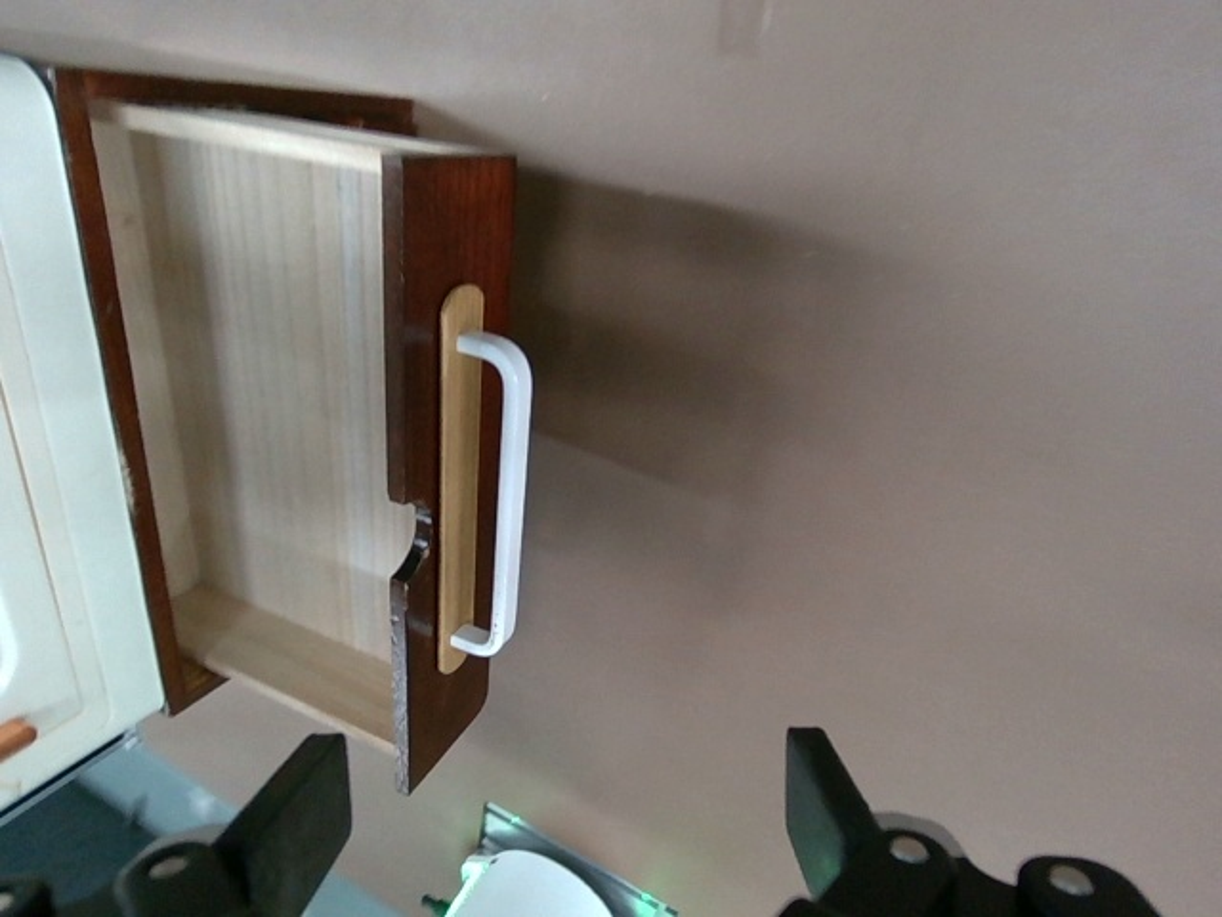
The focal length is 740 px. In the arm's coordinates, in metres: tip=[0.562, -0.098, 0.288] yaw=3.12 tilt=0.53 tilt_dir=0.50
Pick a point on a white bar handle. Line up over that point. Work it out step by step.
White bar handle: at (510, 493)
Going straight down, the gripper lands at: (828, 370)
Gap right in the picture ≈ -0.110 m
Gap up in the picture ≈ -0.032 m
Picture right, in the arm's axes = (cos(yaw), sin(yaw)) = (cos(3.12), sin(3.12)) = (-1.000, 0.022)
Picture up, in the arm's axes = (-sin(yaw), cos(yaw)) = (-0.022, -1.000)
Move = gap right × picture right + gap up × picture up = -0.110 × (-1.000, 0.022) + (-0.032) × (-0.022, -1.000) = (0.111, 0.030) m
Goal = tip + move = (0.562, -0.098) + (0.111, 0.030) = (0.673, -0.068) m
Length of the move = √(0.111² + 0.030²) = 0.115 m
Lined up already (within 0.02 m)? 0.115 ≥ 0.02, so no
